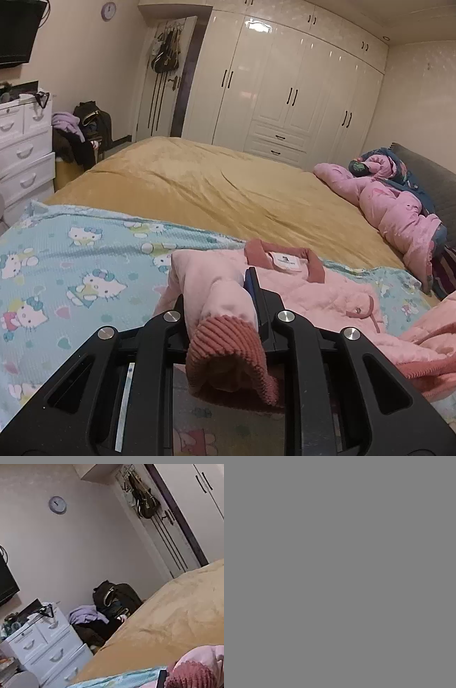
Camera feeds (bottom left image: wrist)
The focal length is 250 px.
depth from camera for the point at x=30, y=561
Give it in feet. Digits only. 7.9
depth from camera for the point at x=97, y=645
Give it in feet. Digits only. 6.6
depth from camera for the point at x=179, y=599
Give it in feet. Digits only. 4.4
